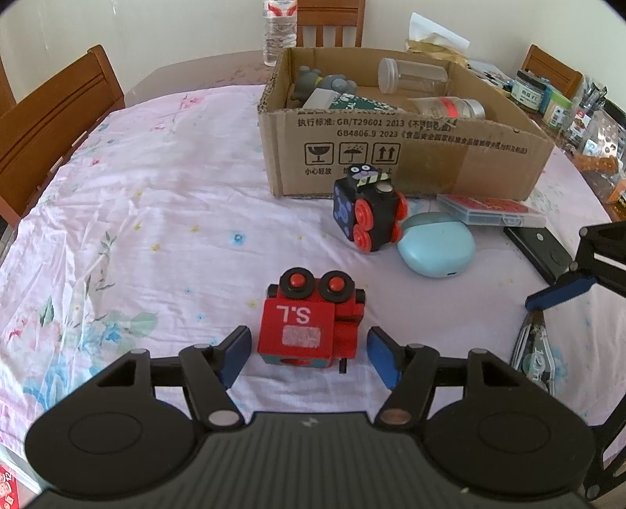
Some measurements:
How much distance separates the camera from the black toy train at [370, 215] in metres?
0.159 metres.
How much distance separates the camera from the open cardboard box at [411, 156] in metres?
0.193 metres.
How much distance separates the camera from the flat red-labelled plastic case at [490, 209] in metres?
0.181 metres.
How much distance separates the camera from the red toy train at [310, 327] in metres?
0.135 metres.
